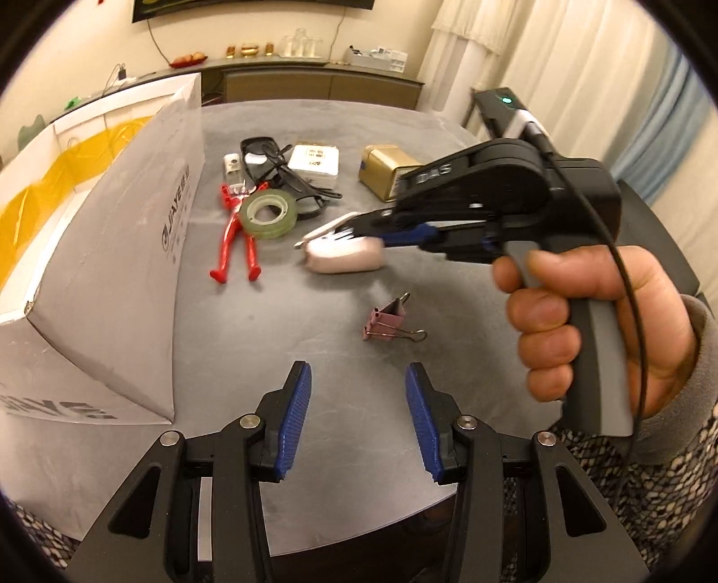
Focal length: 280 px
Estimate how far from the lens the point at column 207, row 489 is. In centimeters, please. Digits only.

11.2

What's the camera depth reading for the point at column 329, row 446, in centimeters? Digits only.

14.4

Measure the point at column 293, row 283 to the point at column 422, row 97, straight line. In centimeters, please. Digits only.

184.3

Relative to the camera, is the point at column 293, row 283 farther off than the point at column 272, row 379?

yep

